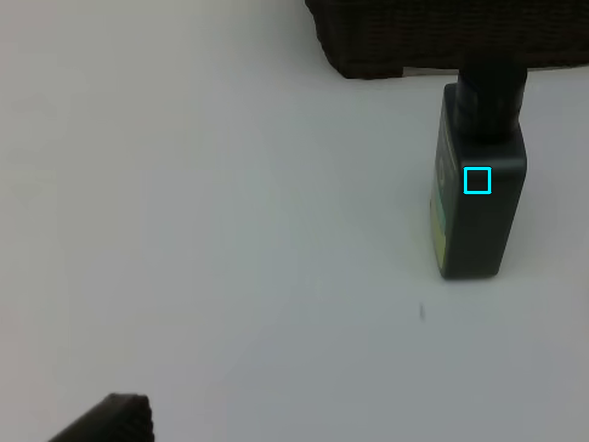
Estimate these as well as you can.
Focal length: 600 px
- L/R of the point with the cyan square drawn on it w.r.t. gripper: right
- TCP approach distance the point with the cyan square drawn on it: 15.4 cm
